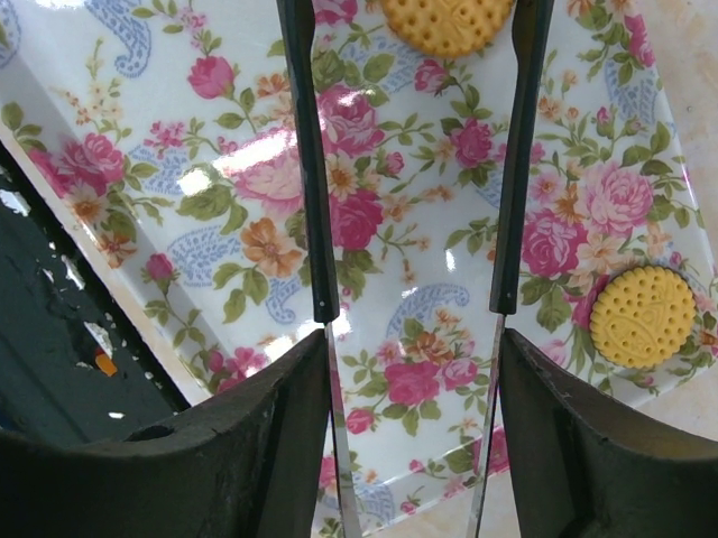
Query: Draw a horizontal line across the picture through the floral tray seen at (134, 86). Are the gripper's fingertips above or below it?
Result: In the picture, the gripper's fingertips are below the floral tray seen at (134, 86).
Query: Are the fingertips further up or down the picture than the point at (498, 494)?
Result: The fingertips are further up in the picture.
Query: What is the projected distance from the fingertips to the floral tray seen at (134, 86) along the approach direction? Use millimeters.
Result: Looks like 82 mm.
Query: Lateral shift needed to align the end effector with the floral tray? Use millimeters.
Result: 102 mm left to line up with the floral tray.
